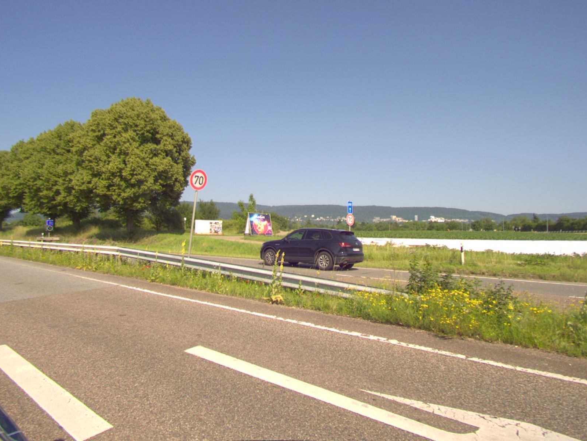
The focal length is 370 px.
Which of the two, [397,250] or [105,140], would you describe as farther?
[105,140]

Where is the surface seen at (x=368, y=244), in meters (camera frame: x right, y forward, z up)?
(2.74, 13.58, -0.86)

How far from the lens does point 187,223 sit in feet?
187

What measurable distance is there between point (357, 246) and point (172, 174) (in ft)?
101

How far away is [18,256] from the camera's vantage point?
17.6 m

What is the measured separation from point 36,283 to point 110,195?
2956 centimetres

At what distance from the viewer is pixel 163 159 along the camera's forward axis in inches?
1579

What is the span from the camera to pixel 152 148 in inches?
1548

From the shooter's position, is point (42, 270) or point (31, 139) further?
point (31, 139)

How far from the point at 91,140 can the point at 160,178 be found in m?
7.87

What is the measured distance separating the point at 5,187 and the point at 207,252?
44.6 meters

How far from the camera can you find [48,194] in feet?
153

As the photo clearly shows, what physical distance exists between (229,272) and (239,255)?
1536 centimetres

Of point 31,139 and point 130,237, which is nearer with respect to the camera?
point 130,237

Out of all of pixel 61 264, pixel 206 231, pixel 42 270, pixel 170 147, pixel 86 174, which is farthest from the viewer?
pixel 206 231

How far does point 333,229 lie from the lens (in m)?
14.9

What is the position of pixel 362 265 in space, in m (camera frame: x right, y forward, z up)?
(2.54, 13.72, -1.60)

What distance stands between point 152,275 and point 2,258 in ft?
43.2

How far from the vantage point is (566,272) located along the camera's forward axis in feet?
43.9

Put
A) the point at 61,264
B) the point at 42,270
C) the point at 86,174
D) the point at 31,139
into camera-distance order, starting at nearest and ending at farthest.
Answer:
1. the point at 42,270
2. the point at 61,264
3. the point at 86,174
4. the point at 31,139

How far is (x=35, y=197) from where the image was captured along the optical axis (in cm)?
5097

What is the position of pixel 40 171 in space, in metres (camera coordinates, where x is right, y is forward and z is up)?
(-34.74, 48.51, 6.61)

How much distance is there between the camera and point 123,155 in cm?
3761
